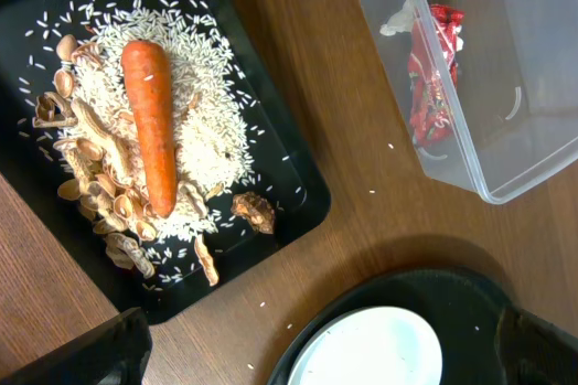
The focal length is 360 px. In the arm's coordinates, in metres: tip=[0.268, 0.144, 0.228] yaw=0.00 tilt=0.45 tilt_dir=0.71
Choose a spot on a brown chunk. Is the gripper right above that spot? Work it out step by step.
Brown chunk: at (253, 209)
Where the gripper would land: (232, 195)
Offset right in the image ≈ 0.015 m
Offset up in the image ≈ -0.010 m
Image right, in the arm's axes = (cos(yaw), sin(yaw)) = (cos(0.00), sin(0.00)) = (1.000, 0.000)
Image up, in the arm's axes = (-sin(yaw), cos(yaw)) = (0.000, 1.000)
Move = offset right · image right + offset up · image up = 0.015 · (1.000, 0.000) + (-0.010) · (0.000, 1.000) = (0.015, -0.010) m
New position = tip + move = (0.268, 0.144) + (0.015, -0.010) = (0.283, 0.134) m
Length of the move = √(0.015² + (-0.010)²) = 0.018 m
Lined up (within 0.02 m)? 0.018 < 0.02, so yes
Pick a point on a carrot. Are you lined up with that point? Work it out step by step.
Carrot: at (145, 60)
Where the gripper would land: (232, 195)
Offset right in the image ≈ -0.059 m
Offset up in the image ≈ 0.103 m
Image right, in the arm's axes = (cos(yaw), sin(yaw)) = (cos(0.00), sin(0.00)) = (1.000, 0.000)
Image up, in the arm's axes = (-sin(yaw), cos(yaw)) = (0.000, 1.000)
Move = offset right · image right + offset up · image up = -0.059 · (1.000, 0.000) + 0.103 · (0.000, 1.000) = (-0.059, 0.103) m
New position = tip + move = (0.268, 0.144) + (-0.059, 0.103) = (0.209, 0.247) m
Length of the move = √((-0.059)² + 0.103²) = 0.119 m
Lined up (within 0.02 m)? 0.119 ≥ 0.02, so no
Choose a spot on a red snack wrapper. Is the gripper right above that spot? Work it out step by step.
Red snack wrapper: at (429, 120)
Where the gripper would land: (232, 195)
Offset right in the image ≈ 0.166 m
Offset up in the image ≈ 0.066 m
Image right, in the arm's axes = (cos(yaw), sin(yaw)) = (cos(0.00), sin(0.00)) = (1.000, 0.000)
Image up, in the arm's axes = (-sin(yaw), cos(yaw)) = (0.000, 1.000)
Move = offset right · image right + offset up · image up = 0.166 · (1.000, 0.000) + 0.066 · (0.000, 1.000) = (0.166, 0.066) m
New position = tip + move = (0.268, 0.144) + (0.166, 0.066) = (0.434, 0.210) m
Length of the move = √(0.166² + 0.066²) = 0.179 m
Lined up (within 0.02 m)? 0.179 ≥ 0.02, so no
